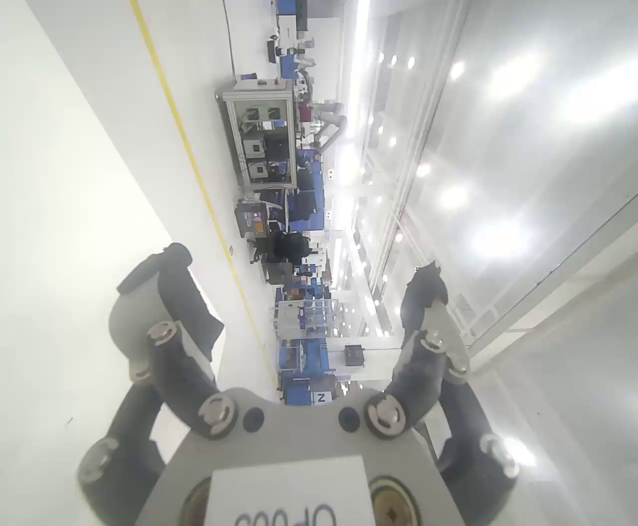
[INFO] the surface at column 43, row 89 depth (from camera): 0.29 metres
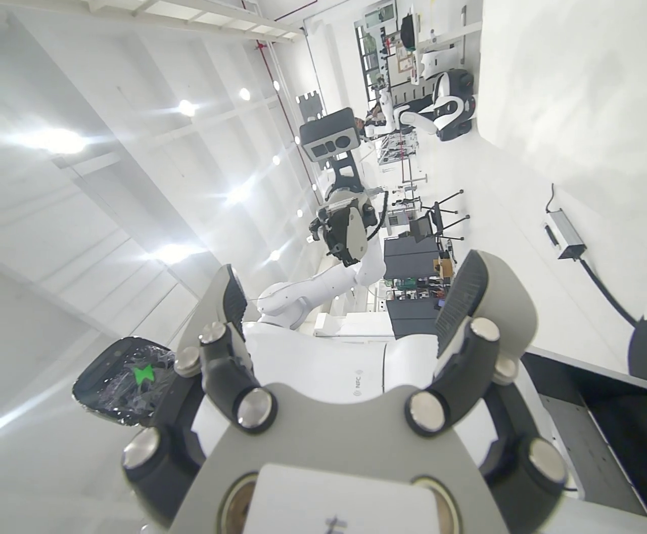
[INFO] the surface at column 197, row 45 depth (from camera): 4.61 metres
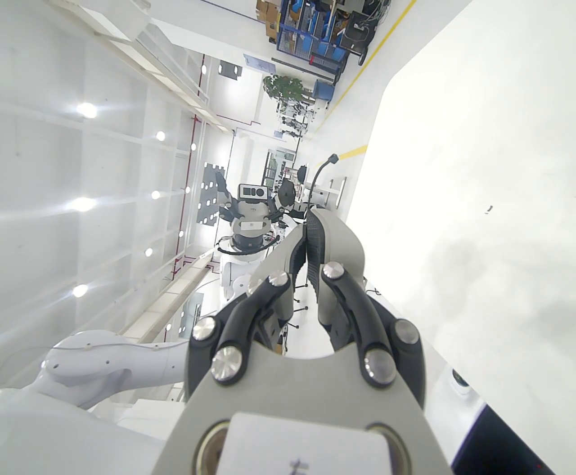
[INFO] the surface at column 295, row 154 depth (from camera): 6.67 metres
